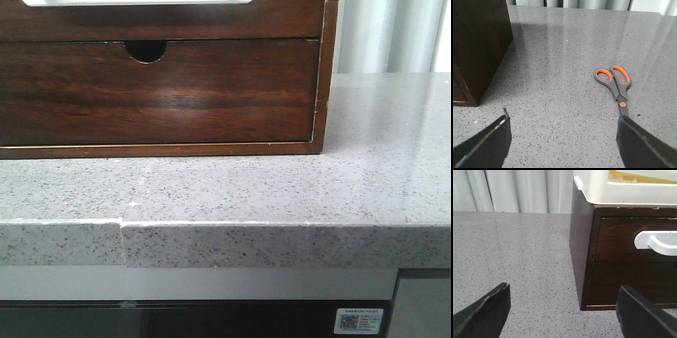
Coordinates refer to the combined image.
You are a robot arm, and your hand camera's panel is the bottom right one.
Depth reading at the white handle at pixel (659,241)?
24.0 centimeters
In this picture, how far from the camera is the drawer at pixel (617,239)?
25.6 centimeters
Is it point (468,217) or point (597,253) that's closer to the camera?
Point (597,253)
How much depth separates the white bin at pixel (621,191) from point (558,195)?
47.4 centimeters
